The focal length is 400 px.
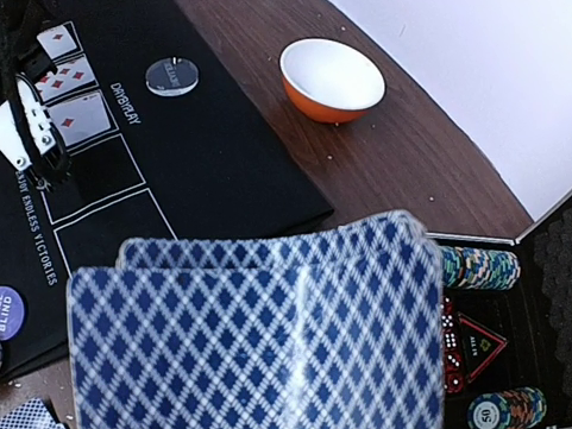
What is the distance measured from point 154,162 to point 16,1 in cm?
20.6

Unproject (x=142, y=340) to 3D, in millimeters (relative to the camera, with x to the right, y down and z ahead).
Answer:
(-19, 17, 49)

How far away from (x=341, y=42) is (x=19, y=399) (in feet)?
1.893

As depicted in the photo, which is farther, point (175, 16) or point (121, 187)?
point (175, 16)

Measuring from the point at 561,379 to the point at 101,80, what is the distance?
575 millimetres

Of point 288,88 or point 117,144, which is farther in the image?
point 288,88

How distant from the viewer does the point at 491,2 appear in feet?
1.330

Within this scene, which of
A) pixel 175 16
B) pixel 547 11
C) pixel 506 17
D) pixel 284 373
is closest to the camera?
pixel 284 373

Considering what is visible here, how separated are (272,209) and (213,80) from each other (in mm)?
185

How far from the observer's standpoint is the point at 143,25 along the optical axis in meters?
0.472

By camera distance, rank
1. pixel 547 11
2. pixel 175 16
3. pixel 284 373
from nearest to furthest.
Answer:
pixel 284 373 → pixel 547 11 → pixel 175 16

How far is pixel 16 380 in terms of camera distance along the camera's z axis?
0.247m

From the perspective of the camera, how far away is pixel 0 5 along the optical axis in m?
0.178

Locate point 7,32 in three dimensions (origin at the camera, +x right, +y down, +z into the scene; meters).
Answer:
(-0.180, -0.122, 0.201)

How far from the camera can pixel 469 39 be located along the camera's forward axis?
0.456m

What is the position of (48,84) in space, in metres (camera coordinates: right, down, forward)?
(-0.269, -0.151, 0.389)

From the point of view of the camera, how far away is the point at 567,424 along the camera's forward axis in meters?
0.273

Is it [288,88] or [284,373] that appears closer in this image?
[284,373]

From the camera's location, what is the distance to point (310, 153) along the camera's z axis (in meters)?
0.423

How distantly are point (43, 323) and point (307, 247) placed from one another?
0.974 ft

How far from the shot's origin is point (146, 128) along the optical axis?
388 millimetres

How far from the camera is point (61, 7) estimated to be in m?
0.212

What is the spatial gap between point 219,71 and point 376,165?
211mm
